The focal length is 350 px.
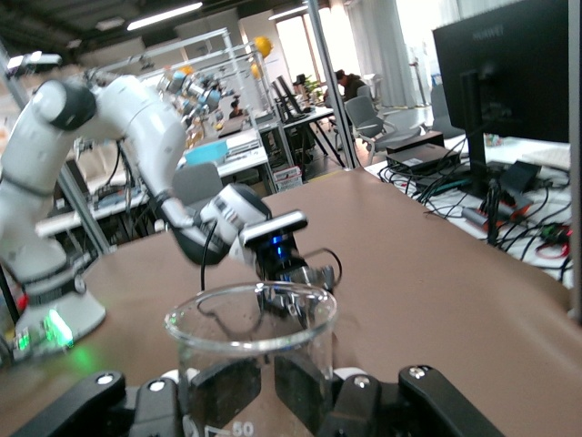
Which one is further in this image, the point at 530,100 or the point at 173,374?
the point at 530,100

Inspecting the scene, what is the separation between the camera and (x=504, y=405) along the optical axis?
0.426 metres

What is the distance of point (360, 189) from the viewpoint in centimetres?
129.3

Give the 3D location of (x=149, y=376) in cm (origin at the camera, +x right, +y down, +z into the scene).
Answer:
(-27.6, 30.2, 67.3)

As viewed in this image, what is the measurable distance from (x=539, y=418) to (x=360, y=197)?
2.887 feet

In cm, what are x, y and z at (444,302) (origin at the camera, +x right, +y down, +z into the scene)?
(26.8, 14.7, 62.2)

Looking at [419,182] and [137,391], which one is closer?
[137,391]

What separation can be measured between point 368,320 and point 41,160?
754 mm

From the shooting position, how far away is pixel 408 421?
94 millimetres

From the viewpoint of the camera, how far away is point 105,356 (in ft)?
2.563

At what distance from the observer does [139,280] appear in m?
1.131

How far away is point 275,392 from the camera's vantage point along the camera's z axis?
9.7 centimetres

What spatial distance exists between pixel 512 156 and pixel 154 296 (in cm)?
120.3

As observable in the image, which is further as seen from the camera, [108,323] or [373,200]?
[373,200]

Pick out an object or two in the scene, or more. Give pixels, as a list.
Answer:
- beaker (250, 342)

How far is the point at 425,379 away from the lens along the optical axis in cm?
10.0

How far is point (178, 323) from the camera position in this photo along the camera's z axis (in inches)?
4.65

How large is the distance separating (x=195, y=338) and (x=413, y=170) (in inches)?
48.11
